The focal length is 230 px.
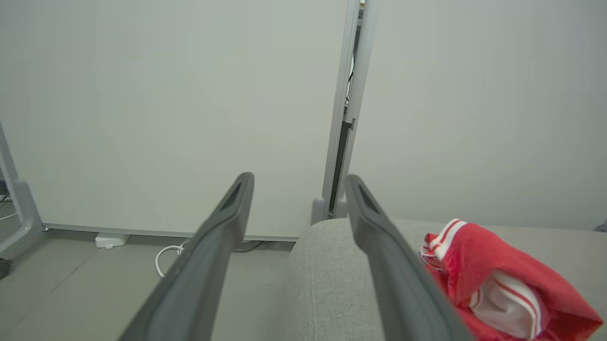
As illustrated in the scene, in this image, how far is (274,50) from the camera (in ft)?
1.90

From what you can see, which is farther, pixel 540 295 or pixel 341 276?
pixel 341 276

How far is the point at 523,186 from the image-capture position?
747mm

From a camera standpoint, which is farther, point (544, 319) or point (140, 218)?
point (140, 218)

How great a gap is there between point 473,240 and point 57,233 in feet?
4.02

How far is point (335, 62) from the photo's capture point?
596 mm

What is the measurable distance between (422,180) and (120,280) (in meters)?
0.97

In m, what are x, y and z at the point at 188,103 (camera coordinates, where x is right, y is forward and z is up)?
(-0.301, 0.622, 0.180)

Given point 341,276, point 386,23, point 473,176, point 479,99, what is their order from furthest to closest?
point 473,176, point 479,99, point 386,23, point 341,276

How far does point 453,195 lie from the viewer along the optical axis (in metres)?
0.76

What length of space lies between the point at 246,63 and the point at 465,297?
2.029ft

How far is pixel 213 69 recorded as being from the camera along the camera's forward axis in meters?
0.59

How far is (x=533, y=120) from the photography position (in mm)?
659

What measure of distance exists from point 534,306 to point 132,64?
32.85 inches

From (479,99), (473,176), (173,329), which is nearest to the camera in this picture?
(173,329)

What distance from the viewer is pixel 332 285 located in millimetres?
310

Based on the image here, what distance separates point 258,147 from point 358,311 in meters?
0.51

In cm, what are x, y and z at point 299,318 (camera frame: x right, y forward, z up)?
(-0.1, 29.1, -18.9)

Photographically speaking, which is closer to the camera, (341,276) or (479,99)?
(341,276)

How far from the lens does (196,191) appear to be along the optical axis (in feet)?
2.37

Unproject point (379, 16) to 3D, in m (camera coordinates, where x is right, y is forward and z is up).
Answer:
(0.191, 0.554, 0.376)

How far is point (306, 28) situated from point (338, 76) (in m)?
0.14

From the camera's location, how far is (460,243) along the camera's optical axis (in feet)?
0.73
